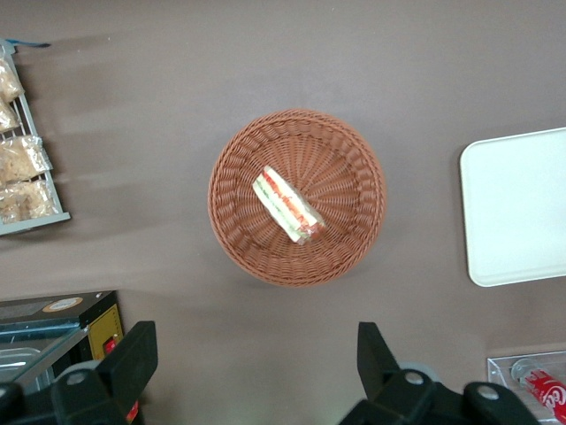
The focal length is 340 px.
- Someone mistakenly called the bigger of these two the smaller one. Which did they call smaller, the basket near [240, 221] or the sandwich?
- The basket
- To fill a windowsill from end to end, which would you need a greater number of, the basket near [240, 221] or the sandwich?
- The sandwich
